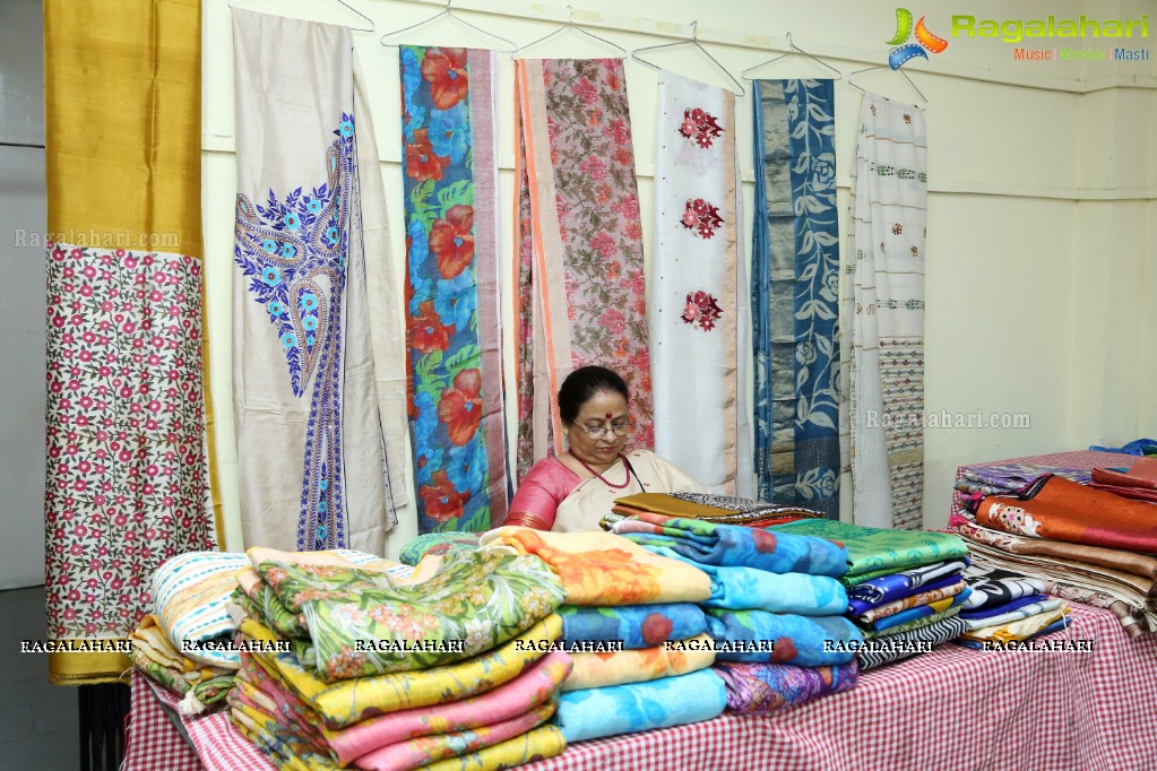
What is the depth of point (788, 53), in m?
3.799
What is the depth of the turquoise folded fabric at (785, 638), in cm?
141.9
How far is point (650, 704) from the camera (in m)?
1.299
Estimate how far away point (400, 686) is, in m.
1.143
